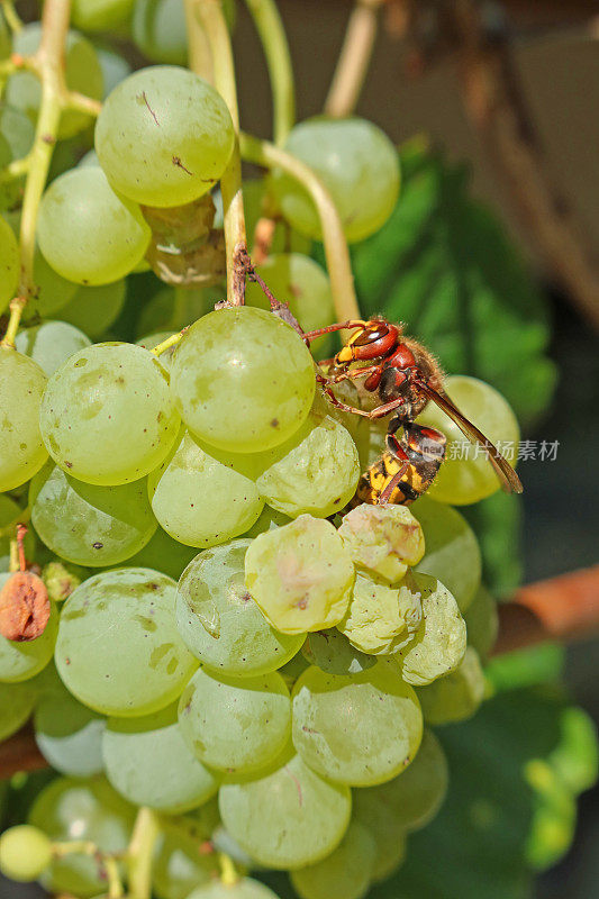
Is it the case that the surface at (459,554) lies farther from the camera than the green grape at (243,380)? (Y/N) Y
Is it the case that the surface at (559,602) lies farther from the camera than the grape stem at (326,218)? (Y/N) Y
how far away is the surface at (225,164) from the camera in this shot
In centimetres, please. approx. 15.2 cm
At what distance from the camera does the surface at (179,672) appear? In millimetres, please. approx. 153 mm
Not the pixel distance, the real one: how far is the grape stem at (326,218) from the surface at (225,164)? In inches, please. approx. 0.7 in
